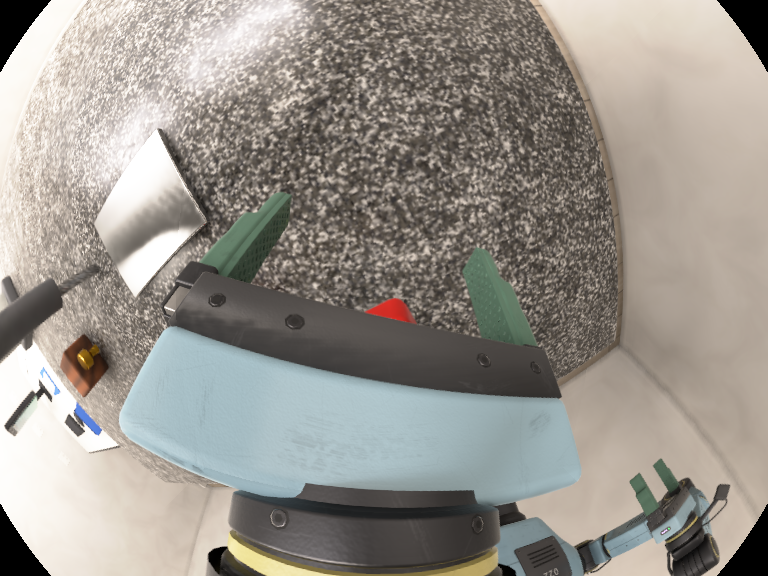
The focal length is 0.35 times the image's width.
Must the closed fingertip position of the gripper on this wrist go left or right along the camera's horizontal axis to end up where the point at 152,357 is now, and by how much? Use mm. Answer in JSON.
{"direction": "left", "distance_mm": 48}

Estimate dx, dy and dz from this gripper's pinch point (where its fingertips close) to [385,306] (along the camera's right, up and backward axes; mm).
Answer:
(1, -42, -9)

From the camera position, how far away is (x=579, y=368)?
5.465 feet

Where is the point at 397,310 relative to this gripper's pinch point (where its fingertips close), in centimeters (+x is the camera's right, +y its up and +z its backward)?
(0.8, -4.4, 0.0)

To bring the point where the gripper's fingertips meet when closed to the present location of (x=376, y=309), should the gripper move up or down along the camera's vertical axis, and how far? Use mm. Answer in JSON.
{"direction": "down", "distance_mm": 44}

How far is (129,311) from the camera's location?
1.059 ft

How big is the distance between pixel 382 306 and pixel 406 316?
0.066ft

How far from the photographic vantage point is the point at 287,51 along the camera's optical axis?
7.96 inches

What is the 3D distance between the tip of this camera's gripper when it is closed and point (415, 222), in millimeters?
161

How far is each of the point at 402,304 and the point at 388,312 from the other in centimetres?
1.2

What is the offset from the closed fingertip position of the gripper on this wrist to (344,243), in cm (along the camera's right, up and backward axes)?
(-4.6, 2.1, -15.6)

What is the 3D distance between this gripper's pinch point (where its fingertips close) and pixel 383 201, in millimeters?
153

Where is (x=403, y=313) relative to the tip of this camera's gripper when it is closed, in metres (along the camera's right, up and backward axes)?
(0.011, -0.046, 0.001)

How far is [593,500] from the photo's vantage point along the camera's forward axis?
0.875m

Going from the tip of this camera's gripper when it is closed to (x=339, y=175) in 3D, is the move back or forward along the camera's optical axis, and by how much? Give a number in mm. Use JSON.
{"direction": "forward", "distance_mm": 123}

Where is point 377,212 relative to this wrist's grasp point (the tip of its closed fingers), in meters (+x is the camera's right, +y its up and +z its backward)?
(-0.007, 0.054, -0.143)

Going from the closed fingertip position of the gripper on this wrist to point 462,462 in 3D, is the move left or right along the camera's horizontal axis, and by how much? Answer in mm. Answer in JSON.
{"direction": "right", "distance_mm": 16}

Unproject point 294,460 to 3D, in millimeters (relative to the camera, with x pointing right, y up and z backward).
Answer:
(-15, -29, -37)

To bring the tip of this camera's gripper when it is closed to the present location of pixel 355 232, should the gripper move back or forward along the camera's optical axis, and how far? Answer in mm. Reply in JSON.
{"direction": "forward", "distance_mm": 151}

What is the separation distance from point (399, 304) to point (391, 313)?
1.1cm
